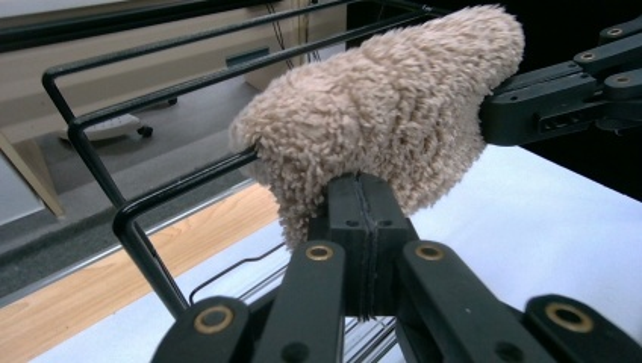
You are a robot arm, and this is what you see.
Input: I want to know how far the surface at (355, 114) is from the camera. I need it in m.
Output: From the viewpoint of this photo, the surface at (355, 114) is 0.105 meters away.
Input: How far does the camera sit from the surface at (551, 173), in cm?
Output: The surface at (551, 173) sits 50.0 centimeters from the camera.
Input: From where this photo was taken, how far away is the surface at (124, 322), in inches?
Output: Relative to the camera, the surface at (124, 322) sits at a depth of 12.6 inches.
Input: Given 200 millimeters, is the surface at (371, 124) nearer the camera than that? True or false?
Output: true
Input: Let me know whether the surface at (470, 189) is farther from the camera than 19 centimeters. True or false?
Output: true
